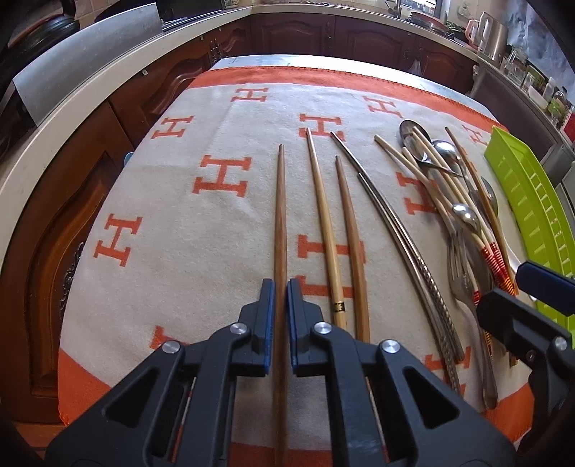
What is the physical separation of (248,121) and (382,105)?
0.573 feet

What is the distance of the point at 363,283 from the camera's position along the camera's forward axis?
0.408 feet

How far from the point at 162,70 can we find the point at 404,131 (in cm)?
42.4

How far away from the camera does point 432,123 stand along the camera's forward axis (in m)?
0.226

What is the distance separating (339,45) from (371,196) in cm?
93.5

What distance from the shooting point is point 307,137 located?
0.197 m

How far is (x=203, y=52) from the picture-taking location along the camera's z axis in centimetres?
41.0

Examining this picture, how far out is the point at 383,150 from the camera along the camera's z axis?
191 mm

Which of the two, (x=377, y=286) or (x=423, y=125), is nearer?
(x=377, y=286)

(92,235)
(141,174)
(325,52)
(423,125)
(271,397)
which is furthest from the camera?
(325,52)

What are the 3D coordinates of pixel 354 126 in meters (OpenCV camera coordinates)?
(0.078, -0.106, 0.210)

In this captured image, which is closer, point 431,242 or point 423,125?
point 431,242

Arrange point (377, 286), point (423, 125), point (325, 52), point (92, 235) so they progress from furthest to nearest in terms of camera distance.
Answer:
1. point (325, 52)
2. point (423, 125)
3. point (92, 235)
4. point (377, 286)

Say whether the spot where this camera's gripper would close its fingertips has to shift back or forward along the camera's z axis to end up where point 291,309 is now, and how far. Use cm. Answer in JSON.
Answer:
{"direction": "back", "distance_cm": 3.5}

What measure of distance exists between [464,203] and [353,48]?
0.938 metres

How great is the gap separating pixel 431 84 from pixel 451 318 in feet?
1.569

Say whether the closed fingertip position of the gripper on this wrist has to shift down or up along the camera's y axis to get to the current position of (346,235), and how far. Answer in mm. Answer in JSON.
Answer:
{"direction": "up", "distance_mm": 29}

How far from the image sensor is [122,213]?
0.163 m

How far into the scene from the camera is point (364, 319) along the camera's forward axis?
0.115 m

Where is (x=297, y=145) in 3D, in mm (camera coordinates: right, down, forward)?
(14, -74, 193)

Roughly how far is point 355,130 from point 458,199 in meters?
0.123

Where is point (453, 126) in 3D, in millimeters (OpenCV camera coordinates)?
(253, -147, 228)

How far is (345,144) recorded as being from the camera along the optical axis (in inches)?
7.65

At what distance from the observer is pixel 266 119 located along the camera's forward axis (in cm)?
21.7

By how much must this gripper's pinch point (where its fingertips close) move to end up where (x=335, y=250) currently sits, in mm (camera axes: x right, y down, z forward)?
(34, -20, 6)

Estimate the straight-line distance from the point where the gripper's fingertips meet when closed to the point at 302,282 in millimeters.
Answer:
13
